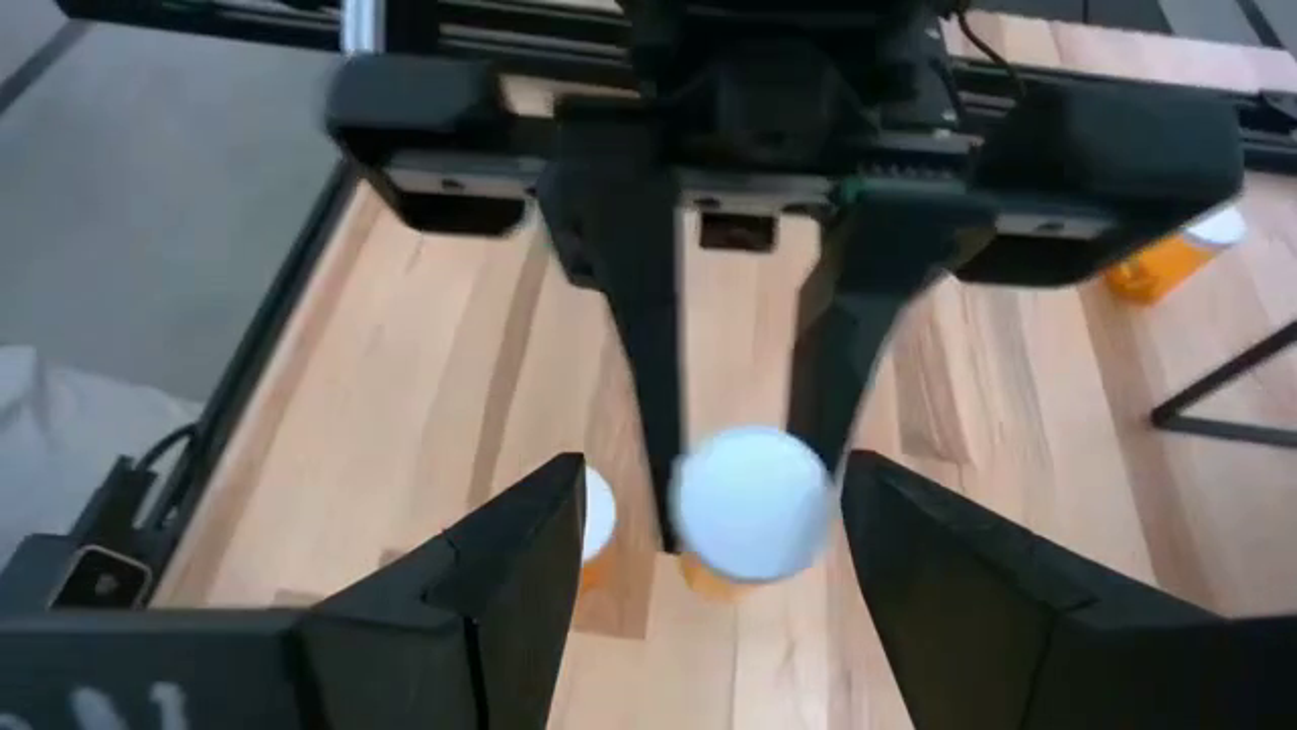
From this photo, how wide is the white cap located at <750, 489>?
2.6 cm
